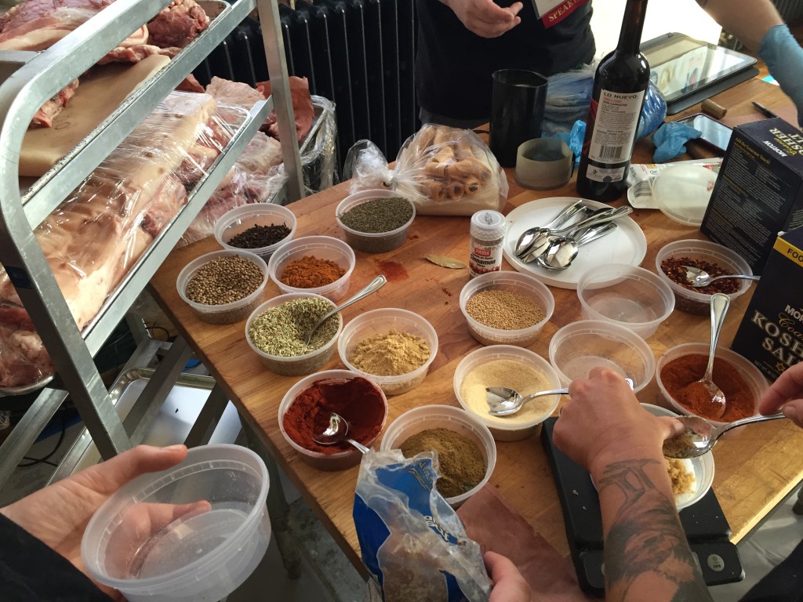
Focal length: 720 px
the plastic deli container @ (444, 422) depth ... 32.1 inches
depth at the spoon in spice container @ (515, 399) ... 32.7 inches
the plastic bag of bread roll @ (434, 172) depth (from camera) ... 42.4 inches
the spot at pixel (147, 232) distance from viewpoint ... 34.9 inches
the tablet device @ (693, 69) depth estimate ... 53.7 inches
